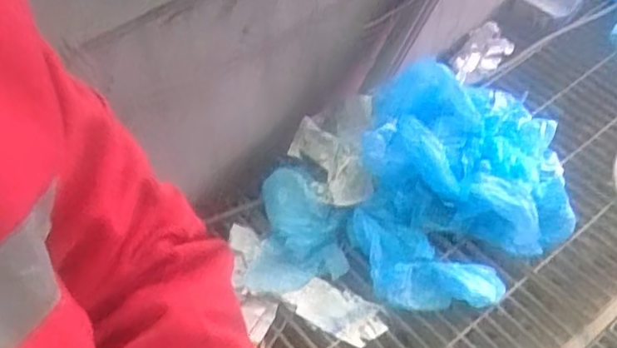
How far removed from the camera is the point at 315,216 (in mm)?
1573

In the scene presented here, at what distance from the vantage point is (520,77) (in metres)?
1.899

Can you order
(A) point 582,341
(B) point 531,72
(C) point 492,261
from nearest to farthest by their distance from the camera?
(A) point 582,341 < (C) point 492,261 < (B) point 531,72

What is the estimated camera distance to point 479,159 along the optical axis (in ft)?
5.192

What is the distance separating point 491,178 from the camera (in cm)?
153.7

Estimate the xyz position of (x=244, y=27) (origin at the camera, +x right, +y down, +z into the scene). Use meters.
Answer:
(-0.141, -0.325, 1.425)

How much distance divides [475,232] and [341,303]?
1.240ft

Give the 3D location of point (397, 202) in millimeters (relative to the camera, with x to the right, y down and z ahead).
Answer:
(218, 71, 1582)

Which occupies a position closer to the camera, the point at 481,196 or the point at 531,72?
the point at 481,196

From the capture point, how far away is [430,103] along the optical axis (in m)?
1.620

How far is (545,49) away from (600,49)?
20.2 cm

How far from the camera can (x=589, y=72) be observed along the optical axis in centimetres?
193.8

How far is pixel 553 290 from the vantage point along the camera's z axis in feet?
5.223

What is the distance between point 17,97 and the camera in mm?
230

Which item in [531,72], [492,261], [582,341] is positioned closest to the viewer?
[582,341]

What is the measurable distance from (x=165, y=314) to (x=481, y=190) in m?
1.312

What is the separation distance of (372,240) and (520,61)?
0.703m

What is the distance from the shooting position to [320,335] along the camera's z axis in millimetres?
1521

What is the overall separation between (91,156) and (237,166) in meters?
1.443

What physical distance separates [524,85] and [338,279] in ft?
2.814

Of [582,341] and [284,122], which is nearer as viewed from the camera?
[582,341]

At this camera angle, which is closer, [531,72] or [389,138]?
[389,138]

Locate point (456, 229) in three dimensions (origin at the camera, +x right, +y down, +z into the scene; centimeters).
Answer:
(37.1, 13.9, 161.5)
